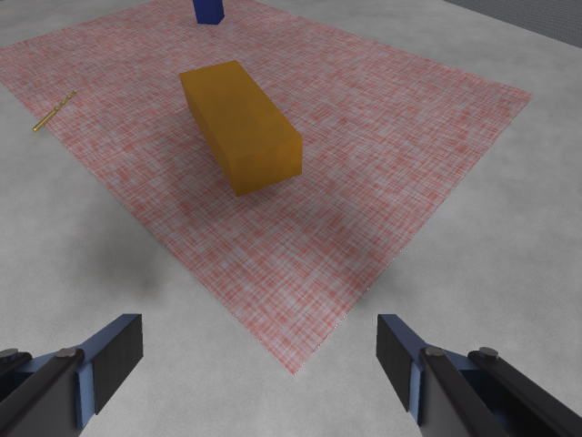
What is the direct line distance between the block at <242, 127> and the cube at <208, 11>?
roughly 0.242 m
If you stretched a string from the point at <435, 14> straight to the point at <496, 82>, how long would it be?
roughly 0.157 m
Which sits closer to the camera, the block at <242, 127> or the cube at <208, 11>, in this frame?
the block
How far does the camera sit from the point at <484, 225>?
roughly 0.181 m
Which one is less deep in the scene, the point at <504, 206> or the point at <195, 278>?
the point at <195, 278>
